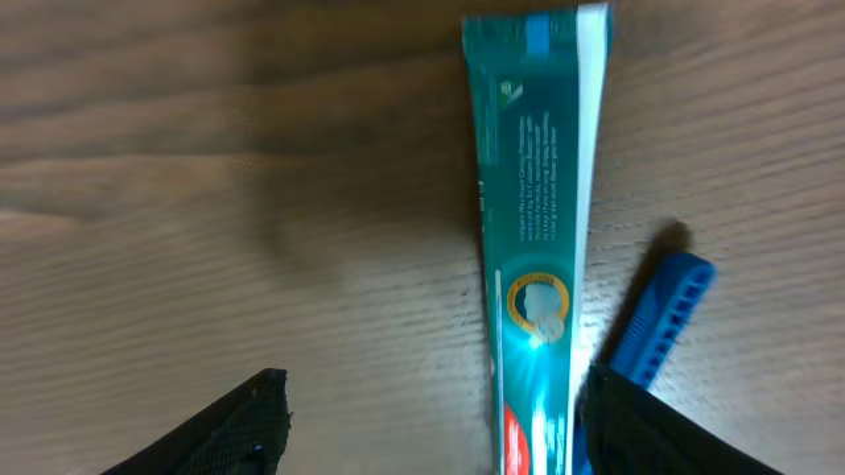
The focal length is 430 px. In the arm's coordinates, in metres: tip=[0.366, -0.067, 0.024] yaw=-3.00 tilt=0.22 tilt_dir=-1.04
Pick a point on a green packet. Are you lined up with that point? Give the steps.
Green packet: at (535, 53)
Spot straight below the gripper: (432, 324)
Offset right in the picture ≈ 0.023 m
Offset up in the picture ≈ 0.072 m
Picture right, in the arm's axes = (cos(yaw), sin(yaw)) = (cos(-3.00), sin(-3.00)) = (-0.990, -0.141)
Picture up, in the arm's axes = (-sin(yaw), cos(yaw)) = (0.141, -0.990)
Move = offset right · picture right + offset up · picture up = 0.023 · (-0.990, -0.141) + 0.072 · (0.141, -0.990) = (-0.013, -0.075) m
Goal = tip + move = (0.366, -0.067) + (-0.013, -0.075) = (0.353, -0.142) m
Distance to move = √((-0.013)² + (-0.075)²) = 0.076 m
Lined up (within 0.02 m)? 0.076 ≥ 0.02, so no
